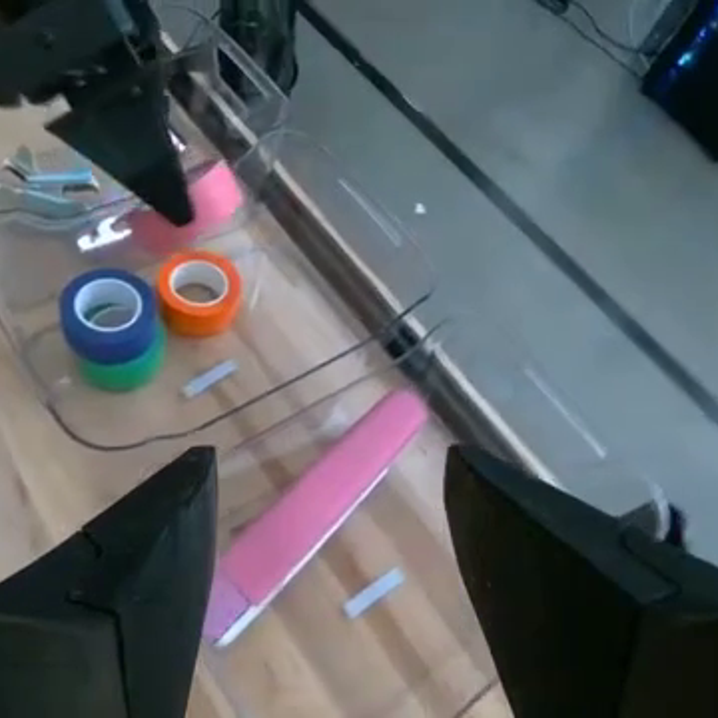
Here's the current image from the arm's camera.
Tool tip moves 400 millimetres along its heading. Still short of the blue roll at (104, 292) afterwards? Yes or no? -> no
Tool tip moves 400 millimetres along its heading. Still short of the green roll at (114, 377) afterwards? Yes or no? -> no
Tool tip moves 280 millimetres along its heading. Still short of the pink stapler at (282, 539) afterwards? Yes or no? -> no
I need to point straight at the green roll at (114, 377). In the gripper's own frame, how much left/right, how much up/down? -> left: 4.7 inches, then down: 4.2 inches
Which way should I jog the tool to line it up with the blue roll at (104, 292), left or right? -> left
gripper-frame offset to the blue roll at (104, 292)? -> left: 4.9 inches, then down: 2.1 inches, then forward: 12.7 inches
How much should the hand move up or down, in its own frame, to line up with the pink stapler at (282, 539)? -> down: 6.1 inches
